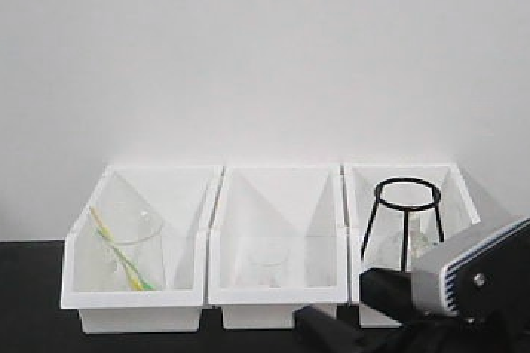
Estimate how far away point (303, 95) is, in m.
0.951
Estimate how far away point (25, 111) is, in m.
0.954
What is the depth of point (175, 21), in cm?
90.3
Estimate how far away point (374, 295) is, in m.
0.456
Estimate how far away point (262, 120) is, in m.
0.962
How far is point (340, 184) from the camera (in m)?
0.950
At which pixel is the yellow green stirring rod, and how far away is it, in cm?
(138, 282), 90.1 cm
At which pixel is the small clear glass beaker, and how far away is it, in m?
(267, 275), 0.922 m
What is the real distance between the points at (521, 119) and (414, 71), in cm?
15.8
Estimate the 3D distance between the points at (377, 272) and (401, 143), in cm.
17.6
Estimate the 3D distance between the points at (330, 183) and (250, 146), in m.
0.118
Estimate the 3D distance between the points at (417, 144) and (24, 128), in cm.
52.2
